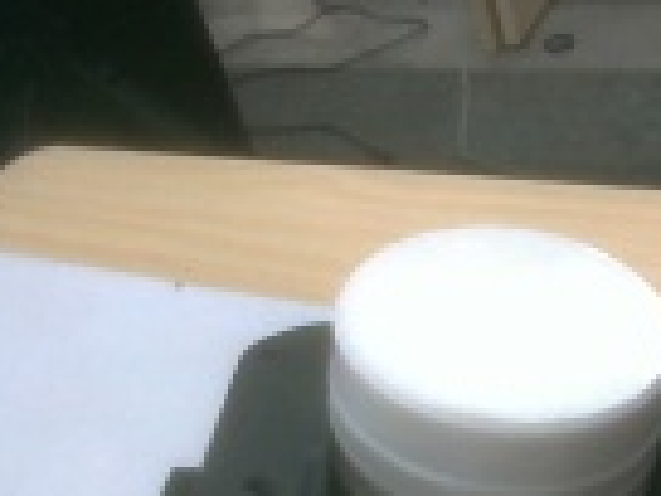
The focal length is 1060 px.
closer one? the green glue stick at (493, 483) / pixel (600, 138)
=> the green glue stick at (493, 483)
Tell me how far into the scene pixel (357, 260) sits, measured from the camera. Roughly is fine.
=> about 40 cm
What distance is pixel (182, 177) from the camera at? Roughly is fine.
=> about 49 cm
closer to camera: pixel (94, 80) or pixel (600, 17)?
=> pixel (94, 80)
